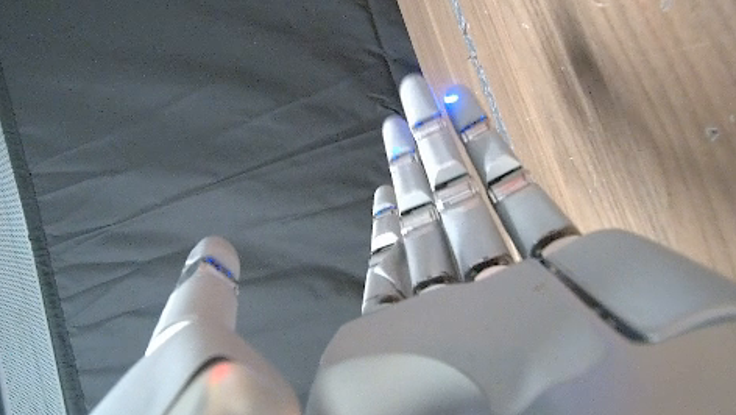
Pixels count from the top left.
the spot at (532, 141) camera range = 25.9 centimeters.
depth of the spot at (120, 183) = 70.1 centimeters.
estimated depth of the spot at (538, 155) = 25.5 centimeters.
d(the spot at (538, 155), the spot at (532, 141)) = 1.2 centimeters.
